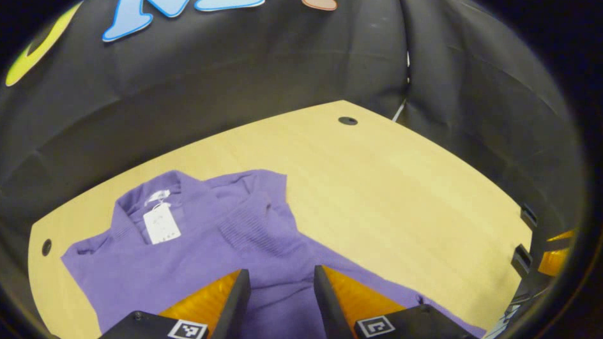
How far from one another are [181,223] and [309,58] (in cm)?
58.7

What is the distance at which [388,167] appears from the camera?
439mm

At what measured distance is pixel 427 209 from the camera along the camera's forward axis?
34.9 cm

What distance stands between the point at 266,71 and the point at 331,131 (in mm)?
259

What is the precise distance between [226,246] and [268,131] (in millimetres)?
364

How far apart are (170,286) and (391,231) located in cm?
34.1

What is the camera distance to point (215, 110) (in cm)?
47.6

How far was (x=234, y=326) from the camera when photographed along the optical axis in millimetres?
68

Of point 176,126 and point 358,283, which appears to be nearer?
point 358,283

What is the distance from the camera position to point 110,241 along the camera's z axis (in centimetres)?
19.1

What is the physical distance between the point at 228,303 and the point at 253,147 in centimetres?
40.5

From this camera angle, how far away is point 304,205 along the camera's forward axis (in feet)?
1.105

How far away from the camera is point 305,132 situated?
525mm

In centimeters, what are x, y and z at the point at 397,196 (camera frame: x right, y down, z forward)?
(19.2, 5.6, 37.2)

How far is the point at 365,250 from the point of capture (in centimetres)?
27.2

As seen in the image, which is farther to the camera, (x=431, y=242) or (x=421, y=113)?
(x=421, y=113)

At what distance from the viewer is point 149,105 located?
1.140 ft

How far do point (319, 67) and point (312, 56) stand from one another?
52 mm

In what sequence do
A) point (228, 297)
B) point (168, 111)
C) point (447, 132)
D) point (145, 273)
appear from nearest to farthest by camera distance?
point (228, 297)
point (145, 273)
point (168, 111)
point (447, 132)

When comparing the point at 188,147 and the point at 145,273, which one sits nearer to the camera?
the point at 145,273

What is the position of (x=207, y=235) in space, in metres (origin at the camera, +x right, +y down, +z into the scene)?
(-0.127, 0.100, 0.242)

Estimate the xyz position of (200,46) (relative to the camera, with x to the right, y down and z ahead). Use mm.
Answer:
(-218, -330, 348)

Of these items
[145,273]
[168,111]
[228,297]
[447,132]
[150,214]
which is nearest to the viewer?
[228,297]
